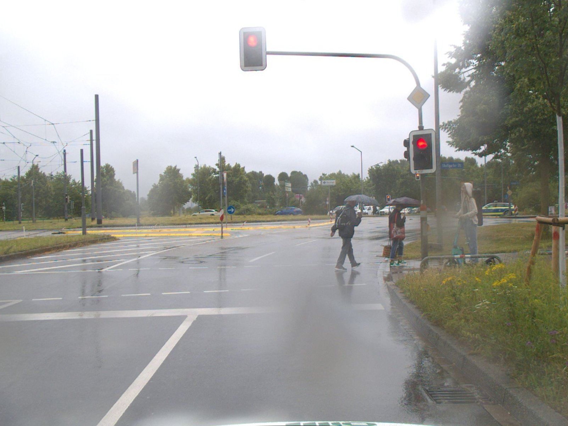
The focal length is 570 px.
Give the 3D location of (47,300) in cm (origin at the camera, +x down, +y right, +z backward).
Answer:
(135, -382, -939)

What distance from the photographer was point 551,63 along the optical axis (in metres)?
6.48

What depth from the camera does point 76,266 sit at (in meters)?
14.3

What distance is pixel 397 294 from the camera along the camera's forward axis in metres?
9.47

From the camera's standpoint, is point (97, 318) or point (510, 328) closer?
point (510, 328)

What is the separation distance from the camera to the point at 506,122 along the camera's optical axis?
66.6 feet

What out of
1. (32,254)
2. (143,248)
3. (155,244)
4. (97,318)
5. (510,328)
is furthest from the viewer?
(155,244)

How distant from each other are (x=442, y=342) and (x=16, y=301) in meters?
6.77

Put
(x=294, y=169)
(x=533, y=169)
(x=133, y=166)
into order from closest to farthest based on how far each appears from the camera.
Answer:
(x=533, y=169)
(x=133, y=166)
(x=294, y=169)

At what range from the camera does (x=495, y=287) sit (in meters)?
5.74

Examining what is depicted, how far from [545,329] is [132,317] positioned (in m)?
5.46

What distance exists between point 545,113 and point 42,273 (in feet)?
52.5

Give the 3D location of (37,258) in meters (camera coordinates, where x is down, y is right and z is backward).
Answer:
(1.23, -7.00, -16.49)

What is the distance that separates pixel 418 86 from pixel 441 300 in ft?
25.7

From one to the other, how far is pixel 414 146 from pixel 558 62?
7.33 metres

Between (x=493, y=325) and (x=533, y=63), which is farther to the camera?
(x=533, y=63)

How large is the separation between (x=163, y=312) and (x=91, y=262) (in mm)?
7587

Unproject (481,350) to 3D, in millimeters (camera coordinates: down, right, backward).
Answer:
(1264, 1911, -5500)

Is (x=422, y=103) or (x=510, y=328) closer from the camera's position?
(x=510, y=328)

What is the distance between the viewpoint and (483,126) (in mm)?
21295

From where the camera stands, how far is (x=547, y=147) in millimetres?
22971

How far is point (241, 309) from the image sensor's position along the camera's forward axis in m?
8.58

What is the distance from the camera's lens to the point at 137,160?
37.5 meters
